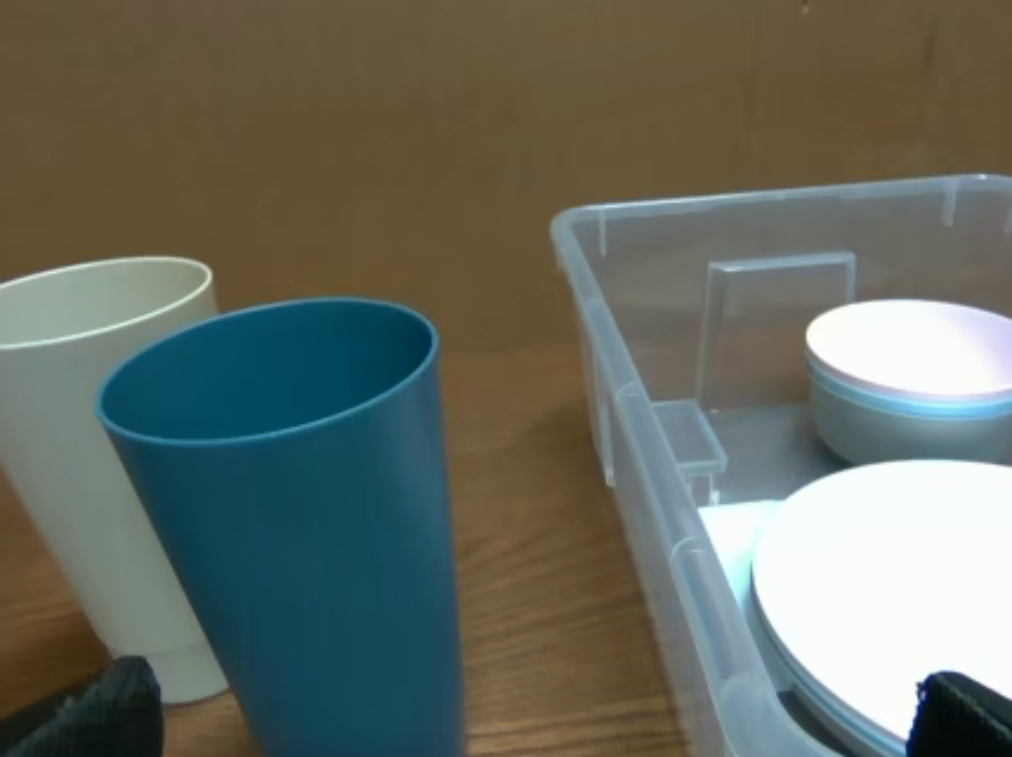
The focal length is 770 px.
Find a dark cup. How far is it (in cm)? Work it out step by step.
Location: (343, 609)
Opposite edges: (203, 625), (447, 506)
Size in pixels = √((447 − 203)² + (625 − 506)²) = 271 px
Actual size ≈ 7.3 cm
Depth = focal length × actual size ÷ size in pixels = 770 × 7.3 ÷ 271 = 20.7 cm
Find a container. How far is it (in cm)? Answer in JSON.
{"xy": [706, 274], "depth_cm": 45.7}
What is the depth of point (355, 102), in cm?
52.7
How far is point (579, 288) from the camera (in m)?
0.343
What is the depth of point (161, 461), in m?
0.173
